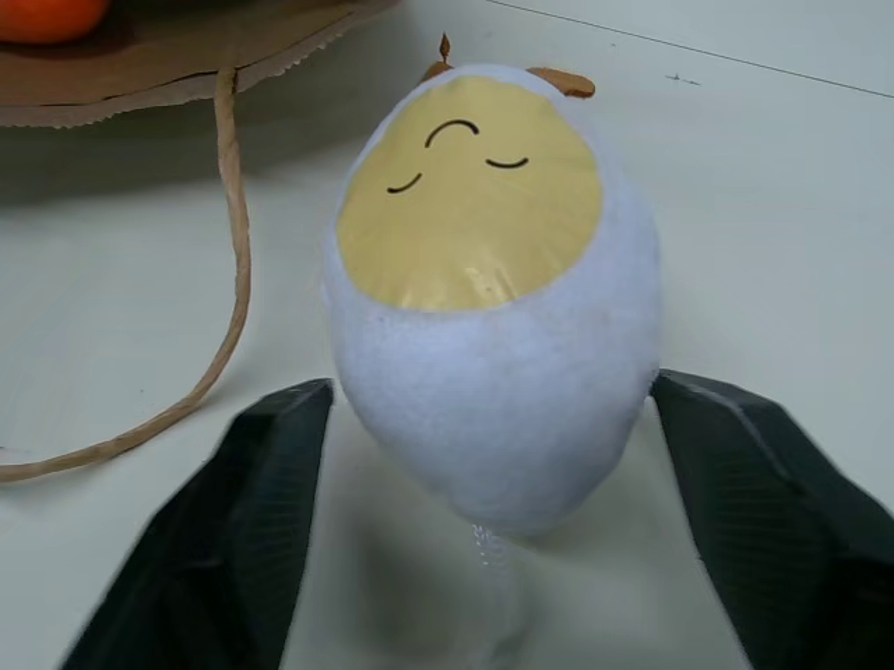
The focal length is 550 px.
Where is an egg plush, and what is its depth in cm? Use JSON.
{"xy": [492, 285], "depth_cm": 7.9}
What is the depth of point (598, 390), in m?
0.080
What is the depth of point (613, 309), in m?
0.084
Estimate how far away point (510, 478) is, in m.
0.080
